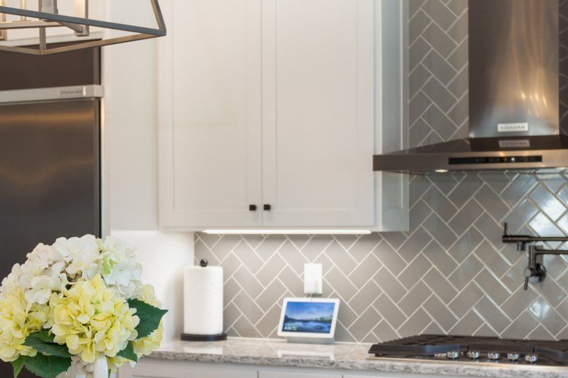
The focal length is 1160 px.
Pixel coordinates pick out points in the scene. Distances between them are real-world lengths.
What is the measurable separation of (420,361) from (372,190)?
0.66 m

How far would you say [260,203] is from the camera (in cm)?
427

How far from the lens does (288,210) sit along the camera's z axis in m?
4.23

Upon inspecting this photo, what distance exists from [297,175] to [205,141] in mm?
400

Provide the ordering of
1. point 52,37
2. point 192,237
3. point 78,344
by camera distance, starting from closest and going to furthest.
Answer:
1. point 78,344
2. point 52,37
3. point 192,237

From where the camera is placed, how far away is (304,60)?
420 centimetres

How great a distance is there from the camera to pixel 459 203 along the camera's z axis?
4.29 metres

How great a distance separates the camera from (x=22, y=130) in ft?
13.9

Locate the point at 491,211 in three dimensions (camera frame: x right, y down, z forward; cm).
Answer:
(75, 8, 424)

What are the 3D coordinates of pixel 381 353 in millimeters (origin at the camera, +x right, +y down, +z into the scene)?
(326, 553, 3879)

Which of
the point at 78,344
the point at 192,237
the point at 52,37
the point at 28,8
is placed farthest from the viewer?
the point at 192,237

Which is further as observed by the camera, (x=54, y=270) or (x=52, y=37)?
(x=52, y=37)

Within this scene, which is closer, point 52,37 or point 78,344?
point 78,344

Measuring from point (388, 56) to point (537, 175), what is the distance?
682 millimetres

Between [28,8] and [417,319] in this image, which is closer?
[28,8]

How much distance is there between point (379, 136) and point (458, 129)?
1.18 feet

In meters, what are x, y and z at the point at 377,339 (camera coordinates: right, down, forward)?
(0.36, 0.57, 4.40)

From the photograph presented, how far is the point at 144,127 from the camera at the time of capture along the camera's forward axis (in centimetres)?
435

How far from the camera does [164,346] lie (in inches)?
167

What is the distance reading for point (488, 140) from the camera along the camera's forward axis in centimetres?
393

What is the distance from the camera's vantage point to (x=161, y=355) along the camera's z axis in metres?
4.12

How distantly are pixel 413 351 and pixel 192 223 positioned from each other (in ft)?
3.39

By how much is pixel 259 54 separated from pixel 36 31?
820 mm
